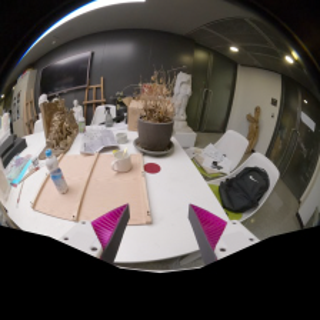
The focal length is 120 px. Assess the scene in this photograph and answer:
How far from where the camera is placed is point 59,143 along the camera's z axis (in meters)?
0.654

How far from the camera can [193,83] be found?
2.733m

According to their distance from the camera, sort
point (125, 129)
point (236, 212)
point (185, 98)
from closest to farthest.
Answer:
point (236, 212), point (125, 129), point (185, 98)

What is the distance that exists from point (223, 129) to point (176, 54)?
286.8 centimetres

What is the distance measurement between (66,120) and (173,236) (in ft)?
3.332

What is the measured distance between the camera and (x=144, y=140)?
73.8 cm

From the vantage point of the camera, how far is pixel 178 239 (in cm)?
34.7

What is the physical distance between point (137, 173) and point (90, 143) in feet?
1.564

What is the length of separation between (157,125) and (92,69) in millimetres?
2494

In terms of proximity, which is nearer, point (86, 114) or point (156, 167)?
point (156, 167)

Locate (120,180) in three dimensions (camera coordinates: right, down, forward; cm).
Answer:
(-18.4, 9.8, 54.9)

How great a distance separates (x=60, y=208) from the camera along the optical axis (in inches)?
13.82

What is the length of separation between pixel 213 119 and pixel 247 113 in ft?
3.830

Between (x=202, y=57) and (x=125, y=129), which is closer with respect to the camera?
(x=125, y=129)

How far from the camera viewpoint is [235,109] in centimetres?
333.5

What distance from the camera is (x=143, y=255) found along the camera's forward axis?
0.289 m

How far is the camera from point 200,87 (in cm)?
284.1

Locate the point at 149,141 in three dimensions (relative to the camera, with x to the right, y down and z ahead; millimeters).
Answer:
(-68, -102, 732)

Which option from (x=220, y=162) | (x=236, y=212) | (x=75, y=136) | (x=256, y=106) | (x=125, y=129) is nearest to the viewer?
(x=236, y=212)

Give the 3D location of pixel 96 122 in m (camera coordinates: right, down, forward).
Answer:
(-1.077, -0.623, 1.827)

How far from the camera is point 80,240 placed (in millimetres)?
62

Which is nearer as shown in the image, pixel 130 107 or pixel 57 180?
pixel 57 180

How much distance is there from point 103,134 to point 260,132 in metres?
3.638
